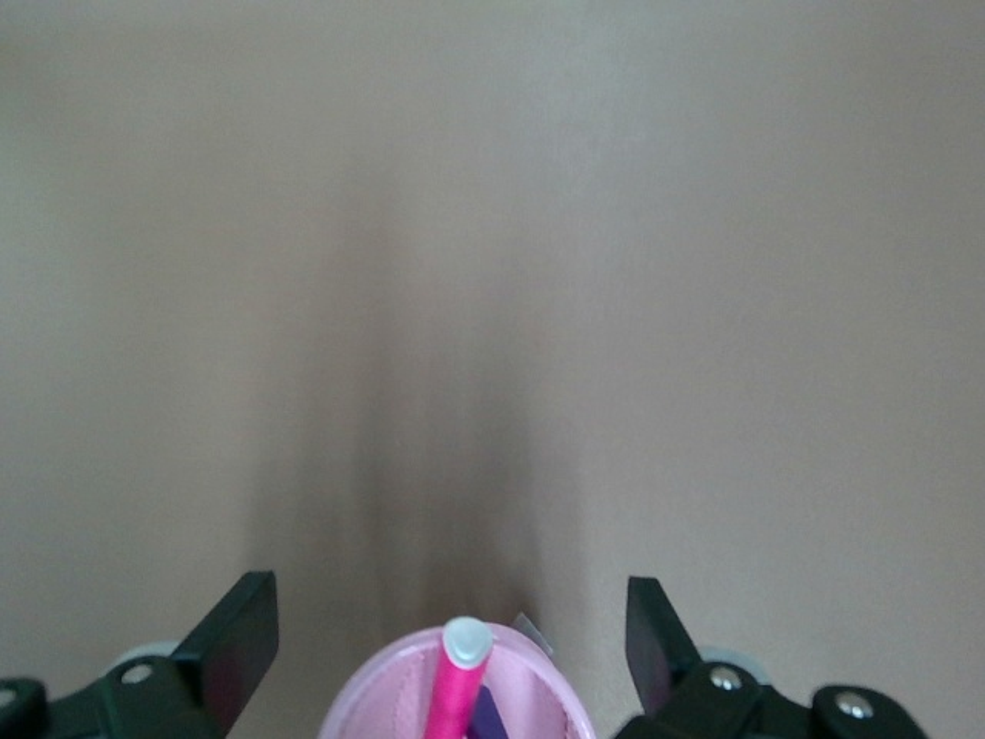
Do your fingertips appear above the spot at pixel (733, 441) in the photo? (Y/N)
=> N.
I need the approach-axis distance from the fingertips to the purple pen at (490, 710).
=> Along where the gripper points, the separation between its tips and the purple pen at (490, 710) is 2.4 cm.
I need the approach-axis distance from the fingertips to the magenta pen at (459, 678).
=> Along where the gripper points, the separation between its tips and the magenta pen at (459, 678) is 0.9 cm.
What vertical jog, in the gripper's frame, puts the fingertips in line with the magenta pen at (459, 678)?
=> The up/down move of the end effector in its own frame that lines it up with the magenta pen at (459, 678) is 3.3 cm down.
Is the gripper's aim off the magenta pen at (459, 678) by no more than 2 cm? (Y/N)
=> N
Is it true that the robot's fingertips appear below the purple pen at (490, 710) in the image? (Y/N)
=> N.
